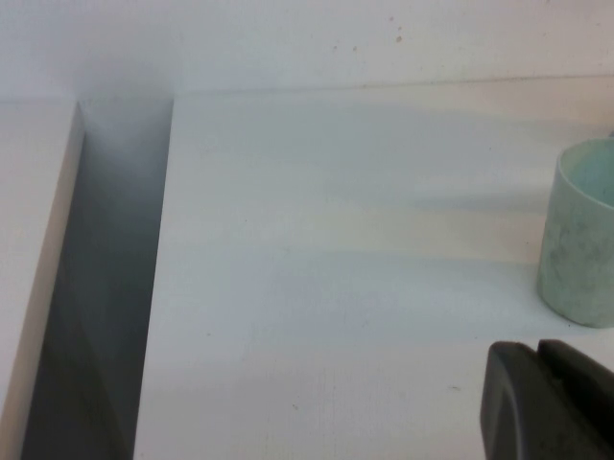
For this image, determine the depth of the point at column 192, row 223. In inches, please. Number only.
16.9
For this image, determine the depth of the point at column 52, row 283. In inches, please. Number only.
16.7
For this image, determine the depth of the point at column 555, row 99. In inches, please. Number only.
23.2
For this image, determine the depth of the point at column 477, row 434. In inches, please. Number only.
11.4
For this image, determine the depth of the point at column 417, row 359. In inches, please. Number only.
12.8
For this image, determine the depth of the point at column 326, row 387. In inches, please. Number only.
12.3
